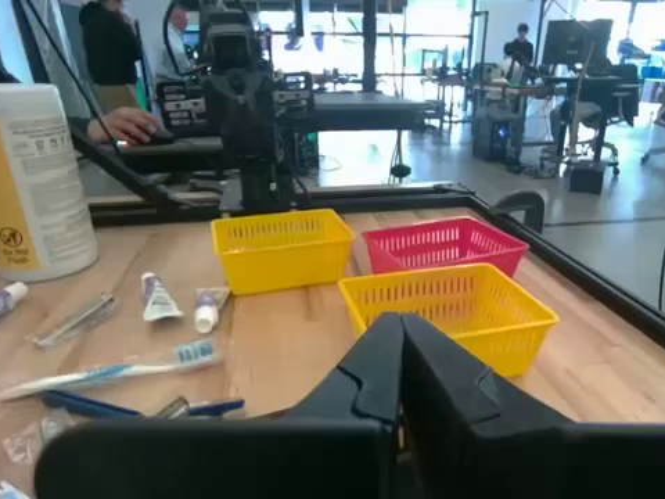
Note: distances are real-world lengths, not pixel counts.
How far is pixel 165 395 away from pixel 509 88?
14.813ft

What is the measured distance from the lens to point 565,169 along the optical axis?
420.4cm

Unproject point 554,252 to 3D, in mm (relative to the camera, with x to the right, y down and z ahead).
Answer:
(281, 4, 550)

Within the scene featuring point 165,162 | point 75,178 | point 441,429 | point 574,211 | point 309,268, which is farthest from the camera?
point 574,211

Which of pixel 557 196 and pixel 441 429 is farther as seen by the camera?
pixel 557 196

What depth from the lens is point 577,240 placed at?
286.6 centimetres

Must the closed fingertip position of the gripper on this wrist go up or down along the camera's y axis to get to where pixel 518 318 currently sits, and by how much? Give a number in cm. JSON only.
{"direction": "down", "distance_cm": 4.0}

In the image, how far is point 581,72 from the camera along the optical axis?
12.399 feet

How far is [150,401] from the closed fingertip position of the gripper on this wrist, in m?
0.302

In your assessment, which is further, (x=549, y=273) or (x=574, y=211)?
(x=574, y=211)

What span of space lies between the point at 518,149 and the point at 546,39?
1.038 metres

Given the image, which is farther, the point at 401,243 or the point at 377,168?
the point at 377,168

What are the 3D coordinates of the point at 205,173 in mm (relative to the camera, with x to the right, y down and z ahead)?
(-292, -175, 1070)

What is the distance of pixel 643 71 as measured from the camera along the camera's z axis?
418.1 centimetres

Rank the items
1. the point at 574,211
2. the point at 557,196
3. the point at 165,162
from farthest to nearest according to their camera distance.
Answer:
the point at 557,196 > the point at 574,211 > the point at 165,162

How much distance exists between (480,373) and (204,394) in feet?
1.053

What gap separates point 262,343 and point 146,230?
37.6cm

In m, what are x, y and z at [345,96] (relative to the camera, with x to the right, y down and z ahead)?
(0.039, -0.422, 1.245)

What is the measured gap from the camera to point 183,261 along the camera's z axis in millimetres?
593

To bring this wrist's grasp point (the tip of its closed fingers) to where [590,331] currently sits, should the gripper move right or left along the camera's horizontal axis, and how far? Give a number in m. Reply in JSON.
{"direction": "right", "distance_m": 0.230}

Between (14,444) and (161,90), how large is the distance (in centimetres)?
38.8

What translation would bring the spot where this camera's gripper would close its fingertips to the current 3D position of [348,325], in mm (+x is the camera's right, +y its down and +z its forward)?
(-2, 55, 333)

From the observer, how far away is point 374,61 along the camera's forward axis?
155.9 centimetres

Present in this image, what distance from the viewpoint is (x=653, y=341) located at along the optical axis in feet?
1.301

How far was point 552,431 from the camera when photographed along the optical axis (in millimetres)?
35

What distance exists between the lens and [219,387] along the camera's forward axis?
362 mm

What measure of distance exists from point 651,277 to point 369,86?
6.319 ft
